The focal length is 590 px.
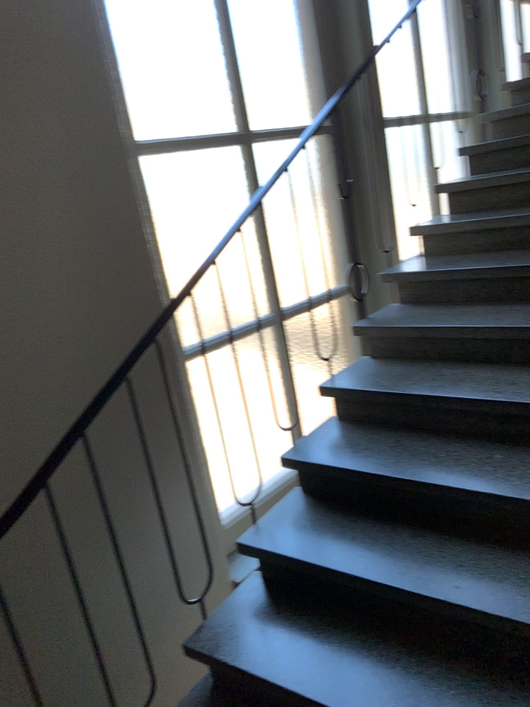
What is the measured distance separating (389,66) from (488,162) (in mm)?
980

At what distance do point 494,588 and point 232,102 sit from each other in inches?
85.1

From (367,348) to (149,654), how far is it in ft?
4.85

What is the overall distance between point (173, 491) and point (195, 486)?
101 millimetres

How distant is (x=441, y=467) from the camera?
189 centimetres

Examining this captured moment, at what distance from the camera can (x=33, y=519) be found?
1.80m

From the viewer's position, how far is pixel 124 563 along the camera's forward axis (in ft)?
6.76

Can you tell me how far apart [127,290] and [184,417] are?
522 mm

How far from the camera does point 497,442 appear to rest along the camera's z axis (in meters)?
1.96

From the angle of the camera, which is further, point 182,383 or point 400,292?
point 400,292

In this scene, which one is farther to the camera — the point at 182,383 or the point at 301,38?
the point at 301,38

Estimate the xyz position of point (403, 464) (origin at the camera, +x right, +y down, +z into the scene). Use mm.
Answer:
(462, 392, 1955)

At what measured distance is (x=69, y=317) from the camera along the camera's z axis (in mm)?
1857

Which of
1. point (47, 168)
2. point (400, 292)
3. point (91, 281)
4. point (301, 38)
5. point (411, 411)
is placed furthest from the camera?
point (301, 38)

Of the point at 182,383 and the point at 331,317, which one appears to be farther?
the point at 331,317

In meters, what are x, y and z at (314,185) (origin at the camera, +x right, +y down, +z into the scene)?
(0.28, -0.87, 3.20)

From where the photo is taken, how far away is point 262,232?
2.17m

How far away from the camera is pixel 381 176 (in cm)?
306

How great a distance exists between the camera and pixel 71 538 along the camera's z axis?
1.91m

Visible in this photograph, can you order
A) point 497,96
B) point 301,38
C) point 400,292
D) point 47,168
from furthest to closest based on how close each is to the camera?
point 497,96, point 301,38, point 400,292, point 47,168

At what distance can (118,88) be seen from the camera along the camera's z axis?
6.42 feet

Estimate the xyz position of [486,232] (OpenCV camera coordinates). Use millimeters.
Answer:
(1059, -542, 2809)

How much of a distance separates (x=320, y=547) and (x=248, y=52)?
6.94ft
